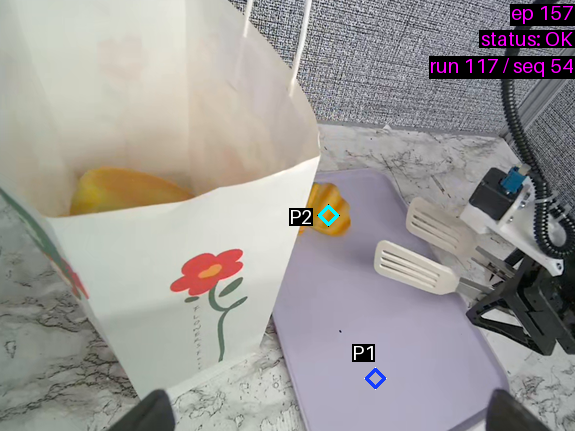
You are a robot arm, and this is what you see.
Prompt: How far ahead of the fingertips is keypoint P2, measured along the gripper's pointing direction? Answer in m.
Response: 0.339 m

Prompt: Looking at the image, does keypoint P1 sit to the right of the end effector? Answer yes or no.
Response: yes

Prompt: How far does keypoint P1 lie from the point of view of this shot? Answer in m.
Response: 0.369 m

